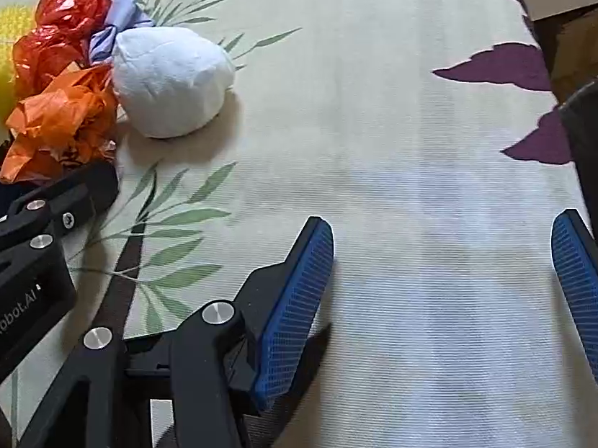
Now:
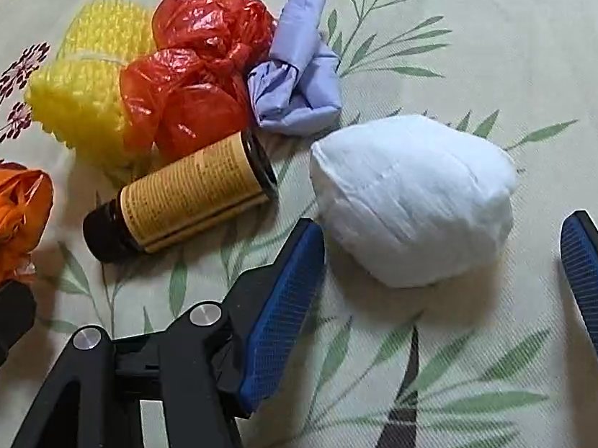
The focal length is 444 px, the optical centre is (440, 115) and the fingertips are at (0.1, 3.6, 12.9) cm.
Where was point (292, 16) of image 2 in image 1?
out of view
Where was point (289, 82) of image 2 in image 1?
[111, 36]
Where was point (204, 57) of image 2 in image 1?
[62, 29]
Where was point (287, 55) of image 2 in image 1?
[112, 20]
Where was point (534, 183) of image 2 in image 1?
[253, 72]
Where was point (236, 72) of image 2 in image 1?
[83, 37]
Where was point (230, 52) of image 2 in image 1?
[79, 24]
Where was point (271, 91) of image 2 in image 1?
[100, 43]
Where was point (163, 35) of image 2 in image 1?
[39, 20]
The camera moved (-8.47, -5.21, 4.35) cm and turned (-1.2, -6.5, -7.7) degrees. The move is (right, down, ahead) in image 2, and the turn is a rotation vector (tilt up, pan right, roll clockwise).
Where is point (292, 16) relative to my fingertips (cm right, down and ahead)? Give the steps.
Same point in image 1: out of view, so can't triangulate
Depth ≈ 16.3 cm
Right of the camera ≈ -5.8 cm
Down from the camera ≈ -3.8 cm
Offset = (right, down, depth) - fingertips = (-5.8, -3.8, 16.3) - (0.1, 3.6, 12.9) = (-5.9, -7.4, 3.4) cm
Between the fingers? no
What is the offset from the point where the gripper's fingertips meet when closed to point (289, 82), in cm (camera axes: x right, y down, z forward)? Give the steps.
Same point in image 1: (111, 36)
Lens distortion: too large to triangulate
Depth ≈ 14.5 cm
Right of the camera ≈ -5.2 cm
Down from the camera ≈ -1.1 cm
Offset = (right, down, depth) - fingertips = (-5.2, -1.1, 14.5) - (0.1, 3.6, 12.9) = (-5.3, -4.7, 1.6) cm
Between the fingers? no
